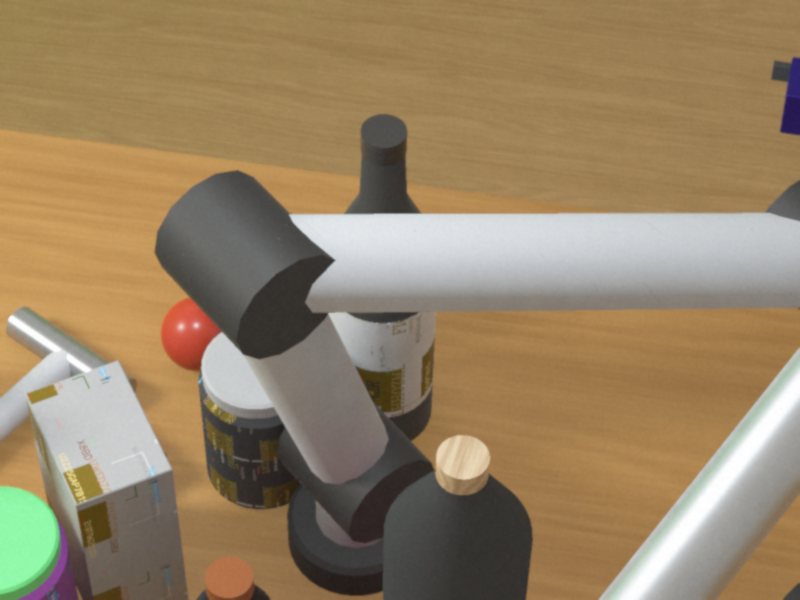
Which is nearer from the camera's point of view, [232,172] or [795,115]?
[232,172]

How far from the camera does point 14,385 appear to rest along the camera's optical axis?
159.0cm

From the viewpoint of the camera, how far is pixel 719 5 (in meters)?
3.146

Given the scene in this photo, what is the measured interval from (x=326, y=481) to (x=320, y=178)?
0.395 m

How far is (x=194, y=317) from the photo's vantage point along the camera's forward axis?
1585mm

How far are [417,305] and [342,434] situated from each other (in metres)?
0.168

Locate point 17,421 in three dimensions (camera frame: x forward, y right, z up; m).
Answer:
(1.573, -0.281, -0.089)

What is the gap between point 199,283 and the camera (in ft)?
3.917

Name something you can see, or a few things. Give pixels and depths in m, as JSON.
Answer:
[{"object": "box", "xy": [109, 487], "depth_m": 1.349}]

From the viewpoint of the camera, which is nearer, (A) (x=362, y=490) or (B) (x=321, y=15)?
(A) (x=362, y=490)

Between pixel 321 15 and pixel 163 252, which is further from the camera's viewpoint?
pixel 321 15

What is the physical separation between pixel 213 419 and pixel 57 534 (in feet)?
0.498

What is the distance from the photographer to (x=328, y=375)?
1.299 metres

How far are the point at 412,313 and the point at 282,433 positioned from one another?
0.121 m

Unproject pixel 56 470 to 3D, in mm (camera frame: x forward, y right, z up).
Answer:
(1374, -221, -109)

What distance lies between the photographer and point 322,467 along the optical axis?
4.590 ft

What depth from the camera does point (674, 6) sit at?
3144 millimetres

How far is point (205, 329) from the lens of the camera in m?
1.584
